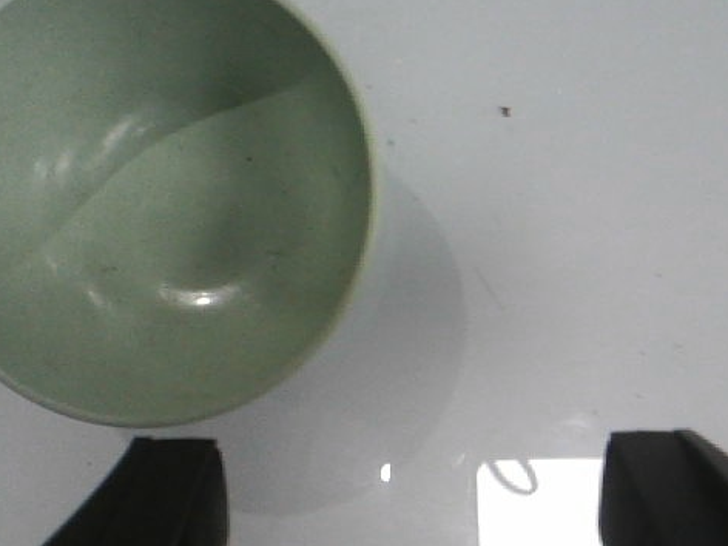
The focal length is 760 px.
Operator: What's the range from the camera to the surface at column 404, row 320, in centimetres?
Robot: 27.2 centimetres.
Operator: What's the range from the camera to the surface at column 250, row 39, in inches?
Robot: I'd estimate 9.7 inches.
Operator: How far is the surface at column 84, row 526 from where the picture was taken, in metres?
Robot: Depth: 0.089 metres.
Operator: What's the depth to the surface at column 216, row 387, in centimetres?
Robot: Somewhere near 24.7 centimetres.
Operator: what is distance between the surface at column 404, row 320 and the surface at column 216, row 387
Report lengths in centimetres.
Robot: That's roughly 7.0 centimetres.
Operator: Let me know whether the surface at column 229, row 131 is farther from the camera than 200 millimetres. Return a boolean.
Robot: true
